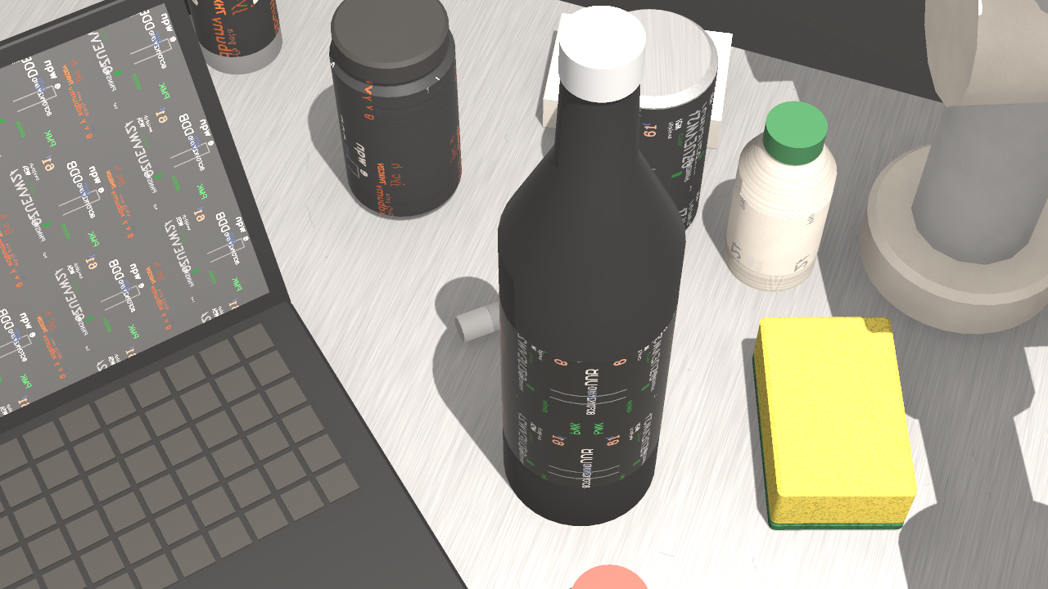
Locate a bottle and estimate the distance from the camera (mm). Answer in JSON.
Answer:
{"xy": [780, 200], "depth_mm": 799}

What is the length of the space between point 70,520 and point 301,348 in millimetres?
142

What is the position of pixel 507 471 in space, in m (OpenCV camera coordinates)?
(-0.008, 0.087, 0.792)

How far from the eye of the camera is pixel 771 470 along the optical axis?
772 mm

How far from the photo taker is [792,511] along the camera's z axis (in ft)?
2.510

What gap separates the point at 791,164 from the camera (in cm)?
78.8

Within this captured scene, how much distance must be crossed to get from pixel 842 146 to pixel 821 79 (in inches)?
2.00

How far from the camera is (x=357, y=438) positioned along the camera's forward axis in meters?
0.798

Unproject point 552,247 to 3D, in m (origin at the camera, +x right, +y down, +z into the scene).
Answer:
(0.011, -0.018, 0.620)

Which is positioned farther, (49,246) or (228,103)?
(228,103)

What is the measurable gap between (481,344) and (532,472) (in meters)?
0.108

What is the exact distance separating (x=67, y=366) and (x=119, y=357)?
0.026 m

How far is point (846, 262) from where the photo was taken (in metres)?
0.872

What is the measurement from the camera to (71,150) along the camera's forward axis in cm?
75.2

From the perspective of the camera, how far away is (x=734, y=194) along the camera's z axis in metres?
0.831

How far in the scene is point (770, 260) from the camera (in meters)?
0.838

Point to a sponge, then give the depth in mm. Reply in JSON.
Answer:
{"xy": [832, 424], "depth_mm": 772}

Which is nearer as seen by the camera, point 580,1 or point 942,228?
point 942,228

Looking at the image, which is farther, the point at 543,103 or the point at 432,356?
the point at 543,103
